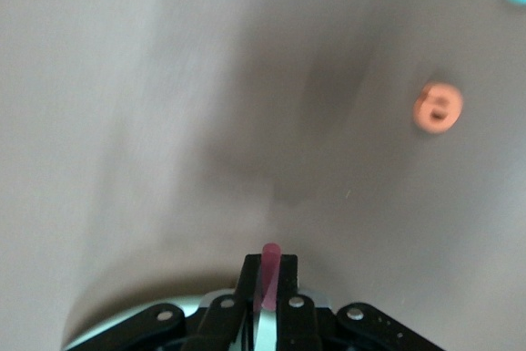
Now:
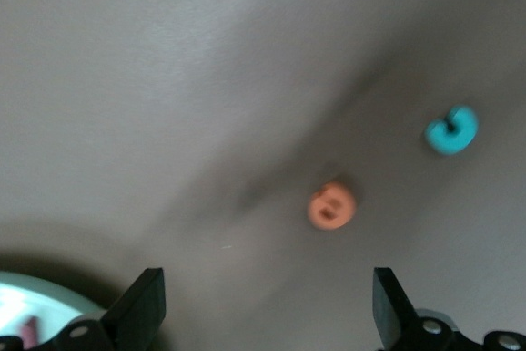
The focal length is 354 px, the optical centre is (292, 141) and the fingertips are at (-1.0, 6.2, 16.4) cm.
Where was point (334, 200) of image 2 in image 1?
[439, 98]
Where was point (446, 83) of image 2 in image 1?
out of view
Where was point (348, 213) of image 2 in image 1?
[458, 105]
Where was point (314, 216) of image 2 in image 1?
[426, 123]
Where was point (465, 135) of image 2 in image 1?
out of view
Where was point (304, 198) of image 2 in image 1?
[407, 110]
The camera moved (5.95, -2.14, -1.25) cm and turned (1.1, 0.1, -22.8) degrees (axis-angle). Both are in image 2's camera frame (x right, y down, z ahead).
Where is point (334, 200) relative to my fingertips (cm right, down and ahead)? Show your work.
Match in image 1: (439, 98)
Lens distortion: small
Without the rotation = (439, 98) rotated by (-1.1, -0.1, 22.8) degrees = (442, 165)
Disparity in x = 442 − 334 = 108 px
Pixels from centre = 442 − 292 = 150 px
Depth = (focal length × move right − pixels from centre × move ahead) ÷ disparity = (354 × 5.95 − 150 × (-1.25)) ÷ 108 = (2106.3 − (-187.5)) ÷ 108 = 2293.8 ÷ 108 = 21.2 cm
Right of the camera = (x − centre x) × depth ÷ focal length = (334 − 292) × 21.2 ÷ 354 = 2.5 cm
Down from the camera = (y − centre y) × depth ÷ focal length = (200 − 141) × 21.2 ÷ 354 = 3.5 cm
Offset = (right, down, depth) − fingertips = (2.5, 3.5, 21.2) − (-1.0, 6.2, 16.4) = (3.5, -2.7, 4.8) cm
Between the fingers? no
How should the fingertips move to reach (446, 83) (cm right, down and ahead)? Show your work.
Match in image 1: out of view, so can't triangulate
Depth by eye ≈ 19.5 cm
Right of the camera = (x − centre x) × depth ÷ focal length = (446 − 292) × 19.5 ÷ 354 = 8.5 cm
Down from the camera = (y − centre y) × depth ÷ focal length = (83 − 141) × 19.5 ÷ 354 = -3.2 cm
Offset = (right, down, depth) − fingertips = (8.5, -3.2, 19.5) − (-1.0, 6.2, 16.4) = (9.5, -9.4, 3.1) cm
Between the fingers? no
